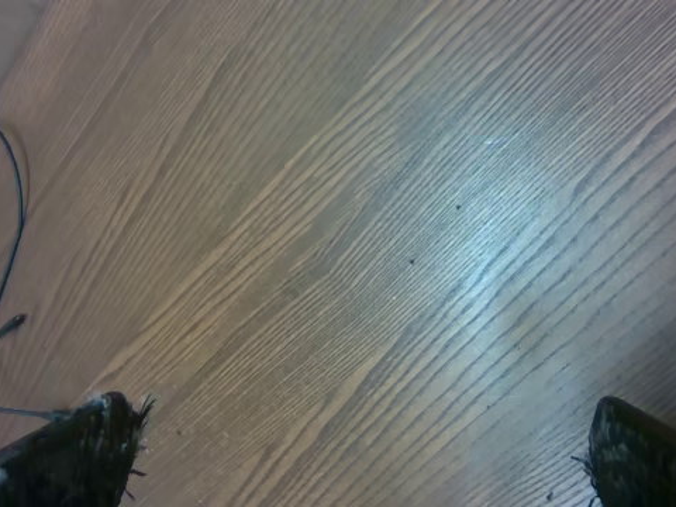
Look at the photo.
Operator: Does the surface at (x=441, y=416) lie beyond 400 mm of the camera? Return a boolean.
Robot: False
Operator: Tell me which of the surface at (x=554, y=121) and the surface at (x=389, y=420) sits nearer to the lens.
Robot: The surface at (x=554, y=121) is nearer.
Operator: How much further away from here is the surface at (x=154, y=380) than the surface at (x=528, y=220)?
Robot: 152 mm.
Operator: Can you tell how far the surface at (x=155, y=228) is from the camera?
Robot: 446 mm.
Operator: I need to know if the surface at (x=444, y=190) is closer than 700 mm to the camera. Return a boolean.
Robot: True
